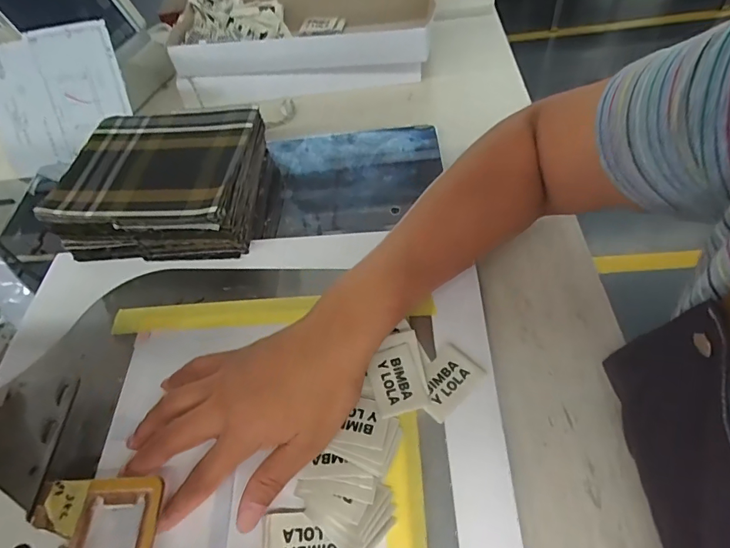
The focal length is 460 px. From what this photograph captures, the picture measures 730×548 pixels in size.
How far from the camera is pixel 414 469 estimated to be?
293mm

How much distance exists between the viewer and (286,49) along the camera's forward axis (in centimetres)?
52.1

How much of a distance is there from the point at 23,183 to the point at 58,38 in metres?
0.171

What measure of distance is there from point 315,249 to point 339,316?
13.5 cm

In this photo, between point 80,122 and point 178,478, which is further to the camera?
point 80,122

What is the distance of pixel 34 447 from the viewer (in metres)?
0.301

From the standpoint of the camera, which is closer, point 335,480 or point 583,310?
point 335,480

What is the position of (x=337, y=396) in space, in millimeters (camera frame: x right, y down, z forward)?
(-17, 75, 279)

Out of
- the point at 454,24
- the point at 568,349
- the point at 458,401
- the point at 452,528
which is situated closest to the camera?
the point at 452,528

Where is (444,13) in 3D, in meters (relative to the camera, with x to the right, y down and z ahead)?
(0.118, -0.386, 0.681)

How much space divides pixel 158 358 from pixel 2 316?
22.6 centimetres

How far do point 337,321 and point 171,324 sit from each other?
0.167 m

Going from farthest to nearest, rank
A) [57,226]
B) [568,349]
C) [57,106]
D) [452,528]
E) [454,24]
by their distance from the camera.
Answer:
[454,24]
[57,106]
[57,226]
[568,349]
[452,528]

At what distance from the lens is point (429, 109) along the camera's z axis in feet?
1.804

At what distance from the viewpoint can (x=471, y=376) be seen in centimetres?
32.2

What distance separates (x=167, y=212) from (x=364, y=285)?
18.9 centimetres

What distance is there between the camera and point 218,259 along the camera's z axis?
41.3cm

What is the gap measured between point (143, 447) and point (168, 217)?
175 mm

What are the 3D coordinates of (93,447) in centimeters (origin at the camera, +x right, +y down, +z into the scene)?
(-19.5, 12.5, 32.9)

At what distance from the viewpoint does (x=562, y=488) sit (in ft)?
0.972

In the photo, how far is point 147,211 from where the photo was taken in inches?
14.91

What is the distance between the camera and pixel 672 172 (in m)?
0.258

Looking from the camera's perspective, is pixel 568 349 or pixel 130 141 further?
pixel 130 141
